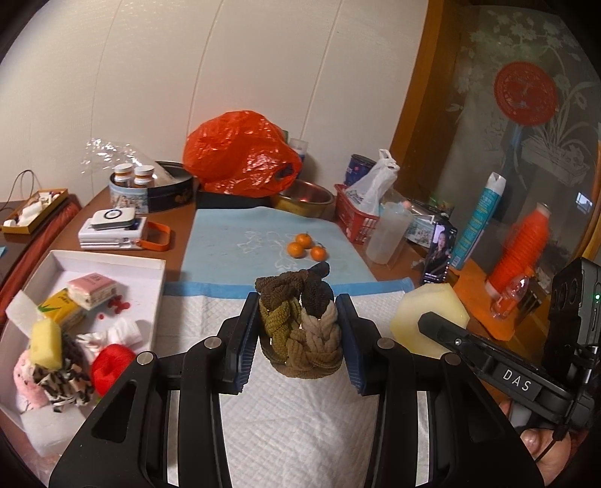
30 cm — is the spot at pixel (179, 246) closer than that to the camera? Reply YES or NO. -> NO
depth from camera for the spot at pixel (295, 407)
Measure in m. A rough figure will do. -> 0.22 m
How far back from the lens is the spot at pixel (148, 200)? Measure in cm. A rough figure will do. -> 46 cm
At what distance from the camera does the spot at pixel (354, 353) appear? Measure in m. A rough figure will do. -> 0.08 m
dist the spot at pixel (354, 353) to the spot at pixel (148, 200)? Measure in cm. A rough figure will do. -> 56 cm
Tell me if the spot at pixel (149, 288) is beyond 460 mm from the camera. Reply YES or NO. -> NO
